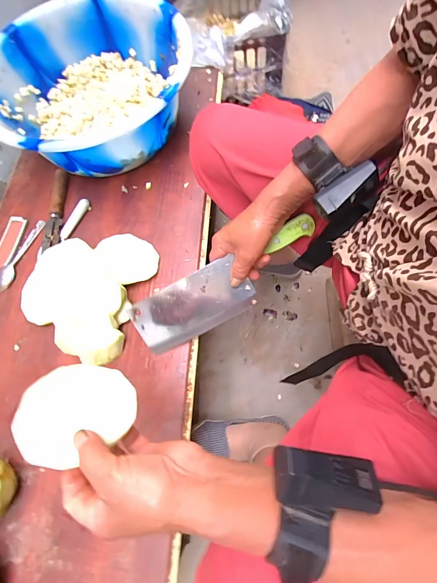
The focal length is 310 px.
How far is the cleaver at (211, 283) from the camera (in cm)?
44.2
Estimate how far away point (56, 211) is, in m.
0.545
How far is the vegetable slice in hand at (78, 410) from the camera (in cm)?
27.6
